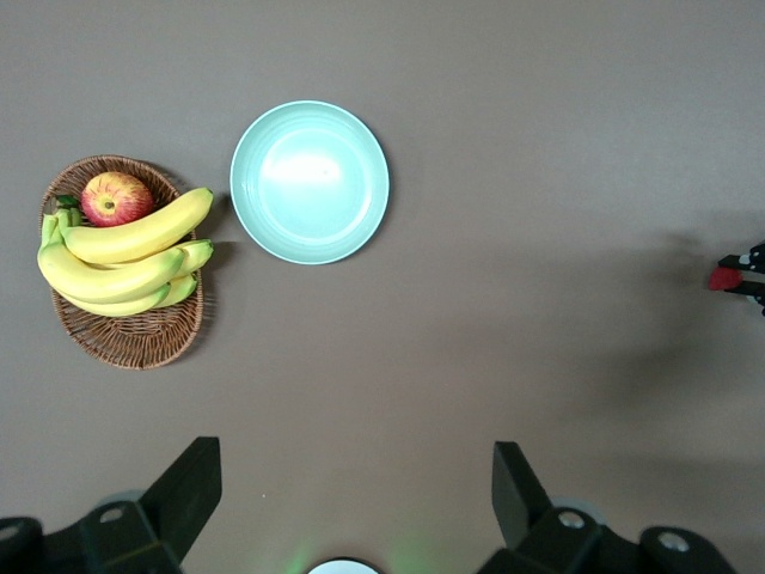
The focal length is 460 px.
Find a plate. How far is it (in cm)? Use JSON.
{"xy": [308, 168], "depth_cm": 58.6}
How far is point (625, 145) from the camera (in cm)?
57.1
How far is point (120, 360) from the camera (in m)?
0.624
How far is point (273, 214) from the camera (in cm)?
59.8
